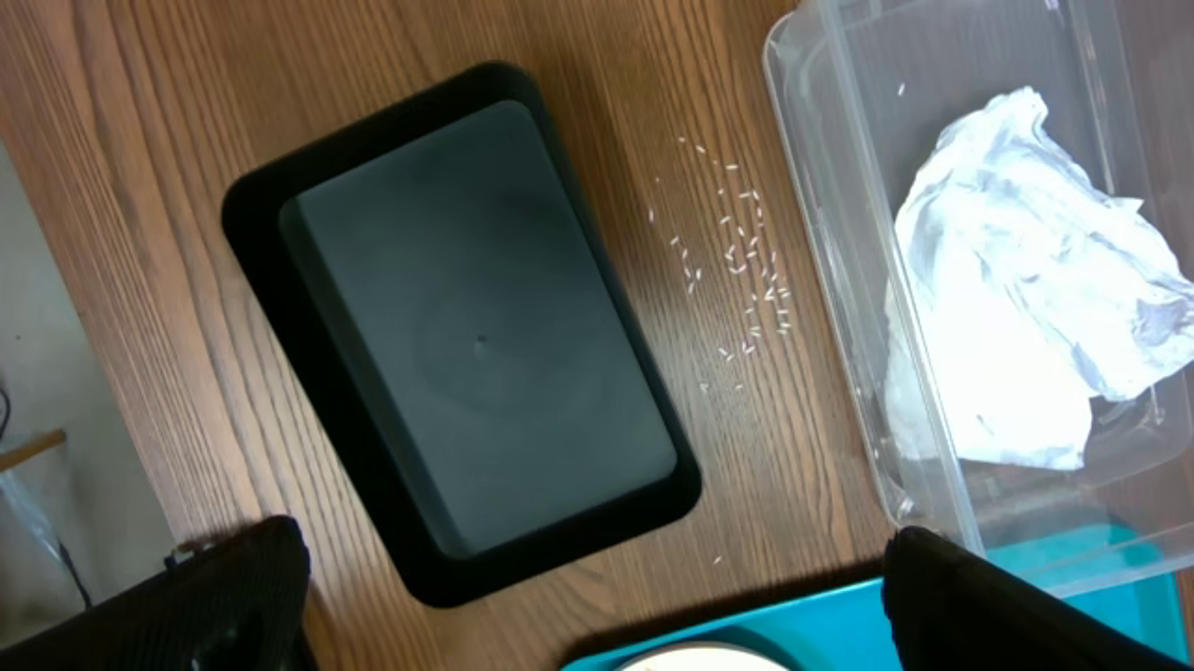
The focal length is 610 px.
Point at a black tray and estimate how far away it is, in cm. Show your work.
Pixel: (413, 233)
Edge pixels: (363, 119), (560, 564)
Apparent span = sqrt((560 - 363)^2 + (564 - 119)^2) = 487 px
True span: about 28.6 cm
Distance = focal length * true span / apparent span = 610 * 28.6 / 487 = 35.8 cm
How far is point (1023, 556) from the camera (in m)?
0.379
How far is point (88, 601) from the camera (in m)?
1.335
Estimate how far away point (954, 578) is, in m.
0.078
